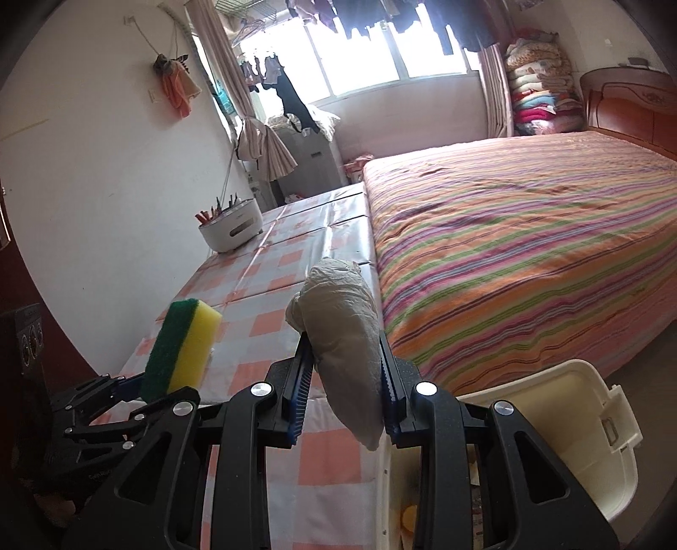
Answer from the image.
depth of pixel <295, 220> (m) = 0.837
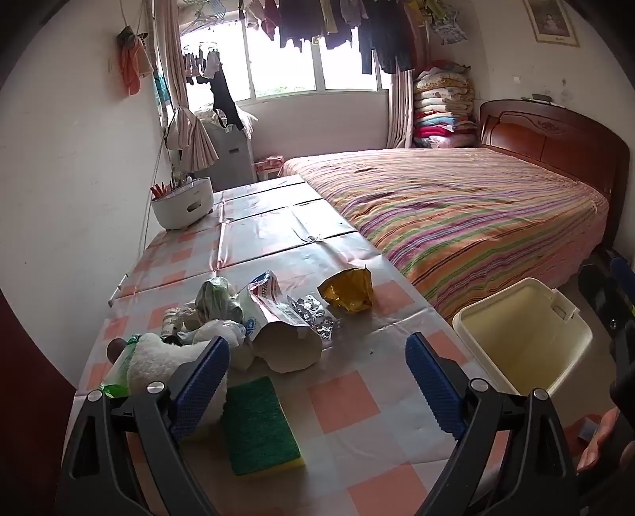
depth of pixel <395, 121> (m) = 2.452
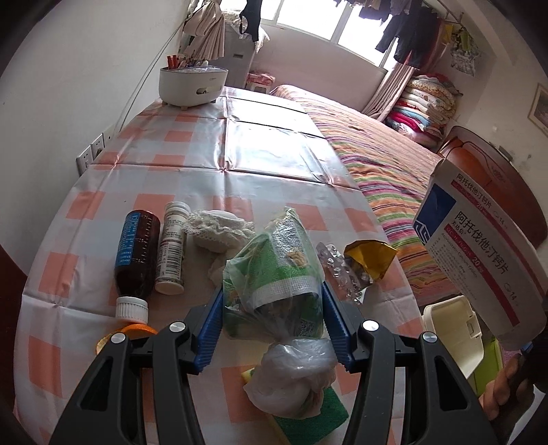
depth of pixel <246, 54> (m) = 1.387
